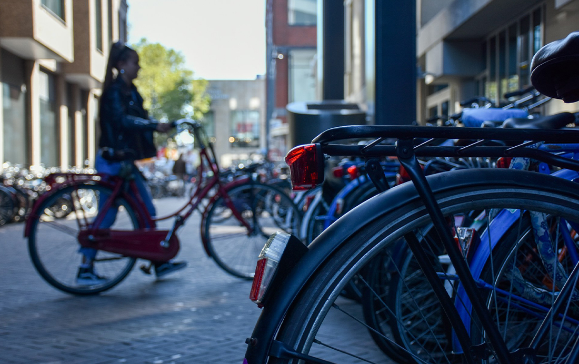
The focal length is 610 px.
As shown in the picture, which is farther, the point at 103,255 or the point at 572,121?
the point at 103,255

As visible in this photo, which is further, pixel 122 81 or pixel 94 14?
pixel 94 14

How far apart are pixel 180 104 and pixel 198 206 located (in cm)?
3981

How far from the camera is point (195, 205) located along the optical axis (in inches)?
210

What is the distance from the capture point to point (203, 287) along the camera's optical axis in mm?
5230

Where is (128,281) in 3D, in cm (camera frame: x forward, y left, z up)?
(562, 150, -92)

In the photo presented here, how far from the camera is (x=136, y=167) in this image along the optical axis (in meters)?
5.21

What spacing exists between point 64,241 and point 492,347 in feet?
14.2

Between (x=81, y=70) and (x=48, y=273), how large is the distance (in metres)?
18.3

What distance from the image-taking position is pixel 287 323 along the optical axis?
1.45 m

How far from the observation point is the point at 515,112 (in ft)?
10.8

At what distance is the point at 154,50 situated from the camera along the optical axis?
39.3m

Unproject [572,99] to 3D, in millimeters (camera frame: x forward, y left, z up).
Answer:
(1968, -920, 269)

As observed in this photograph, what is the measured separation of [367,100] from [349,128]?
20.3 feet

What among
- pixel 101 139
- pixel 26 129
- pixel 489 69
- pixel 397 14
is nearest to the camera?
pixel 101 139

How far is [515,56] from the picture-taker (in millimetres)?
10688

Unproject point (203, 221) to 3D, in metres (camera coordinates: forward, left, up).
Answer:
(5.35, 0.76, -0.35)

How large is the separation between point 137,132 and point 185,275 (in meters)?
1.47

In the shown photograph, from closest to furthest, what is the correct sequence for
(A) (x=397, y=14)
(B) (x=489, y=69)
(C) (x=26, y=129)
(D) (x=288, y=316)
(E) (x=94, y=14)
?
(D) (x=288, y=316)
(A) (x=397, y=14)
(B) (x=489, y=69)
(C) (x=26, y=129)
(E) (x=94, y=14)

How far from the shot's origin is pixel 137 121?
17.3 ft

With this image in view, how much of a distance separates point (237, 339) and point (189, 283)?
6.46 ft

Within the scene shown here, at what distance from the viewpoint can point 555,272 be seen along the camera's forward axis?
1805 mm
